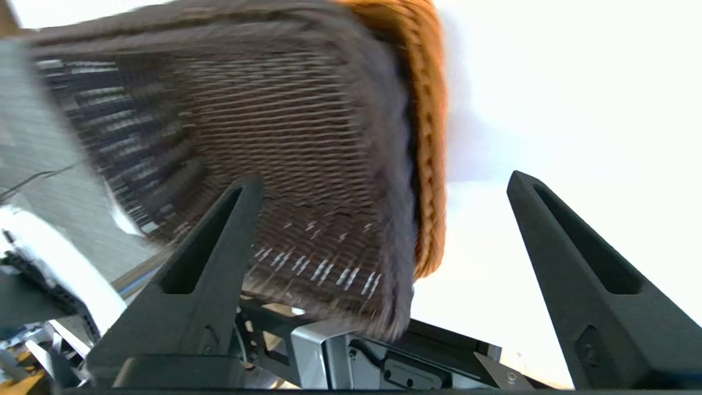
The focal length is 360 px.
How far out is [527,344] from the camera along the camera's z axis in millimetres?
344

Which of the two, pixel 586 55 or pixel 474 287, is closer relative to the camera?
pixel 586 55

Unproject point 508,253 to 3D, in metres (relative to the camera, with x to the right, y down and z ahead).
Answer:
(0.141, 0.050, 0.318)

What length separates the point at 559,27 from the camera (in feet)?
0.773

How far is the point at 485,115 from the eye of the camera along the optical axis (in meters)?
0.280

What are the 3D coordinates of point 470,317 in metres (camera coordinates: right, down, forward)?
(0.121, 0.123, 0.361)

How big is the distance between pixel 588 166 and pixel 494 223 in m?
0.084

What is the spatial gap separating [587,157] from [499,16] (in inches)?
4.79

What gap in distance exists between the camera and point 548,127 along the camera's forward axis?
266 mm

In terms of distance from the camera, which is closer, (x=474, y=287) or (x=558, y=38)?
(x=558, y=38)

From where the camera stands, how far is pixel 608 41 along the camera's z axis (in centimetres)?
22.6

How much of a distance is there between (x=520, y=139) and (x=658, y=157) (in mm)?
87

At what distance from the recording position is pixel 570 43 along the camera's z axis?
0.776ft

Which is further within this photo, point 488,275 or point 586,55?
point 488,275

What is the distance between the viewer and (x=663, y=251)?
257 mm

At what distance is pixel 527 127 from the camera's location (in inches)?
10.70

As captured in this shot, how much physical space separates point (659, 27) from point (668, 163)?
0.087m

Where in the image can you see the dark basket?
(263, 165)
